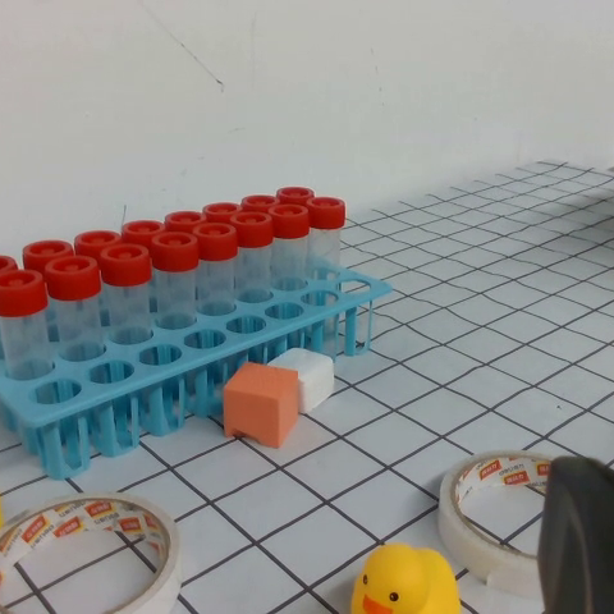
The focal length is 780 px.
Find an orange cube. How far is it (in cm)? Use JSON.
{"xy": [261, 397], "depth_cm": 46.8}
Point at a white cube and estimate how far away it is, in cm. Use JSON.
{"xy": [315, 367], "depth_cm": 51.2}
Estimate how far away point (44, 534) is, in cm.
39.6
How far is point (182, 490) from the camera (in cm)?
44.1
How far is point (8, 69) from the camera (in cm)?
59.9
